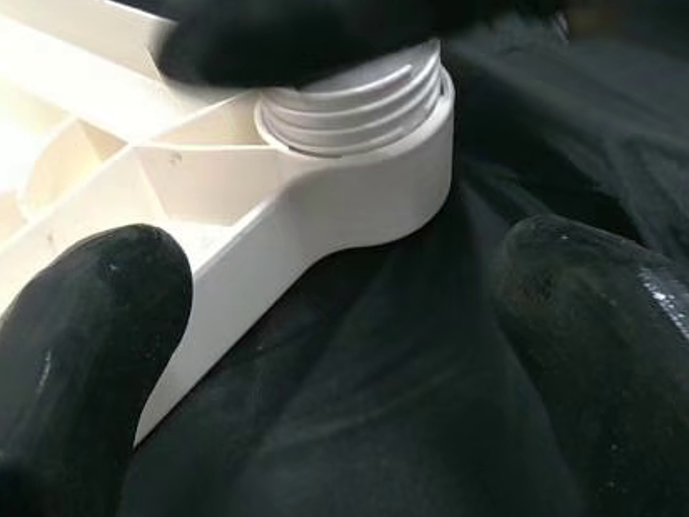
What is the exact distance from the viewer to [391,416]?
0.16 metres

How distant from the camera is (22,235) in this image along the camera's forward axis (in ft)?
0.51

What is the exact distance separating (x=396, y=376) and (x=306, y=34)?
87 millimetres

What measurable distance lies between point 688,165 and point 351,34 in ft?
0.42

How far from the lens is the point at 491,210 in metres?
0.19

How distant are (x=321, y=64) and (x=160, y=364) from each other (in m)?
0.06

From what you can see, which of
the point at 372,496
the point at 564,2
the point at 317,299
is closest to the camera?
the point at 564,2

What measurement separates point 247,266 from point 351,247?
3.8cm

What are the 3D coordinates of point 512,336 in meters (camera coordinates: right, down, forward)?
(0.024, 0.011, 0.100)

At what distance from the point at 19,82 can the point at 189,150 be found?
101mm

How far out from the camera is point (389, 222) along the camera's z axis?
18.5 centimetres

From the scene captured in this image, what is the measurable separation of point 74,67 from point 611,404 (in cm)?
22.3

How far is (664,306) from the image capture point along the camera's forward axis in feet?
0.23

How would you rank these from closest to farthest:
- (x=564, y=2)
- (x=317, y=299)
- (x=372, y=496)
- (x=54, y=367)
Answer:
1. (x=54, y=367)
2. (x=564, y=2)
3. (x=372, y=496)
4. (x=317, y=299)

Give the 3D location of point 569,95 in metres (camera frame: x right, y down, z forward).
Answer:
(0.069, -0.051, 0.212)

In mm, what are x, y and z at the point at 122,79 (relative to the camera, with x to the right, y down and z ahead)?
(-77, -62, 225)

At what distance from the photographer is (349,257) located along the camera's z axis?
192mm

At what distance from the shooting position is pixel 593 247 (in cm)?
8.1

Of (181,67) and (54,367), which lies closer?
(54,367)

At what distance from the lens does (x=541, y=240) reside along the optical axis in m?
0.09

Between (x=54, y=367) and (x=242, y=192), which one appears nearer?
(x=54, y=367)

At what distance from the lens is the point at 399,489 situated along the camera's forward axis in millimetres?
151

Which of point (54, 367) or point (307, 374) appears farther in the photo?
point (307, 374)
